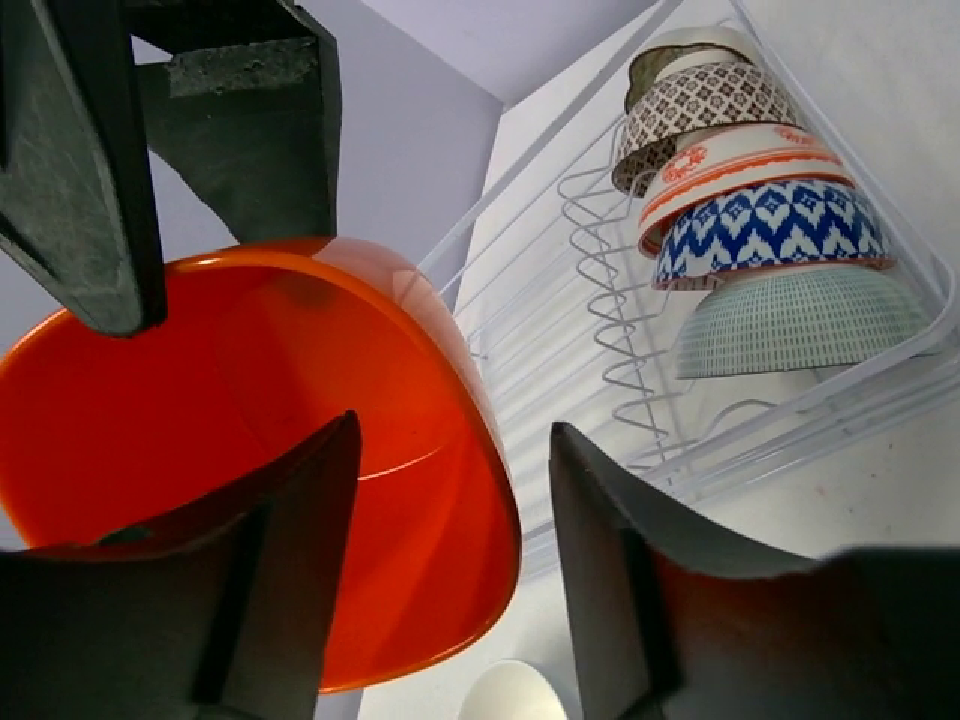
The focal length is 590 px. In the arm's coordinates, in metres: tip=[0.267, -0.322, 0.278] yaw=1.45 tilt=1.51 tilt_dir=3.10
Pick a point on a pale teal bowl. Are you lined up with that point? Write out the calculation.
Pale teal bowl: at (795, 318)
Where the gripper would land if lowered straight down: (454, 433)
Gap right in the image ≈ 0.039 m
Gap up in the image ≈ 0.083 m
Image right, in the arm's axes = (cos(yaw), sin(yaw)) = (cos(1.45), sin(1.45)) = (0.121, 0.993)
Image up, in the arm's axes = (-sin(yaw), cos(yaw)) = (-0.993, 0.121)
Move = gap right × image right + gap up × image up = 0.039 × (0.121, 0.993) + 0.083 × (-0.993, 0.121) = (-0.078, 0.049) m
New position = tip + move = (0.267, -0.322) + (-0.078, 0.049) = (0.189, -0.273) m
Length of the move = √((-0.078)² + 0.049²) = 0.092 m
Lined up (within 0.02 m)? 0.092 ≥ 0.02, so no
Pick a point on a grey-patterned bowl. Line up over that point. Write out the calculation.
Grey-patterned bowl: at (705, 108)
Where the gripper would land if lowered straight down: (454, 433)
Gap right in the image ≈ 0.037 m
Gap up in the image ≈ 0.225 m
Image right, in the arm's axes = (cos(yaw), sin(yaw)) = (cos(1.45), sin(1.45)) = (0.121, 0.993)
Image up, in the arm's axes = (-sin(yaw), cos(yaw)) = (-0.993, 0.121)
Move = gap right × image right + gap up × image up = 0.037 × (0.121, 0.993) + 0.225 × (-0.993, 0.121) = (-0.219, 0.064) m
New position = tip + move = (0.267, -0.322) + (-0.219, 0.064) = (0.048, -0.258) m
Length of the move = √((-0.219)² + 0.064²) = 0.228 m
Lined up before the move (within 0.02 m)? 0.228 ≥ 0.02, so no
